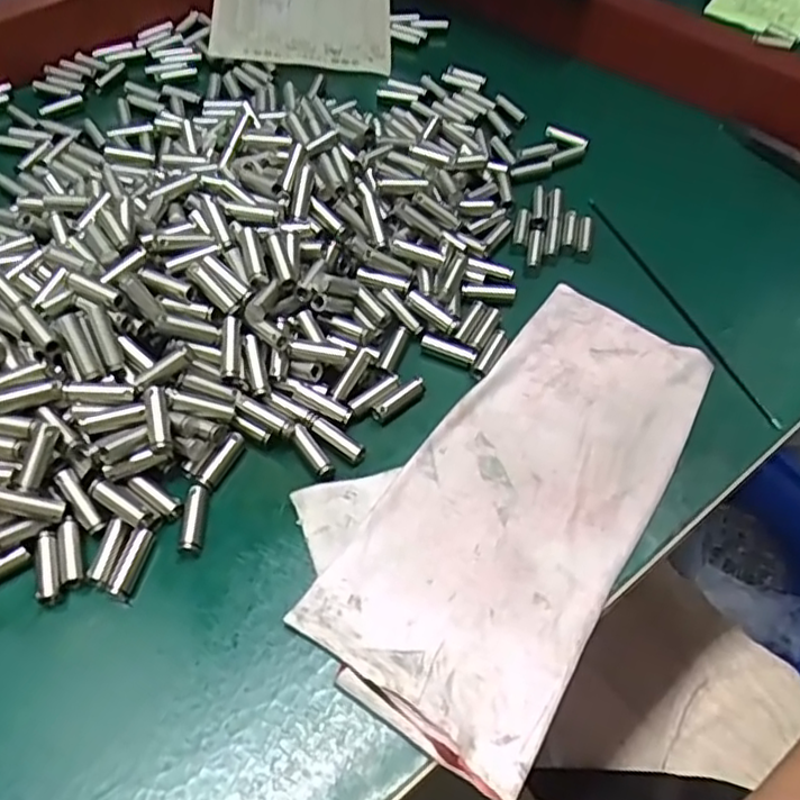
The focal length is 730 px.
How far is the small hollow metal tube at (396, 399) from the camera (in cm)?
29.7
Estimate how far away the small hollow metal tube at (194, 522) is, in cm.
26.3
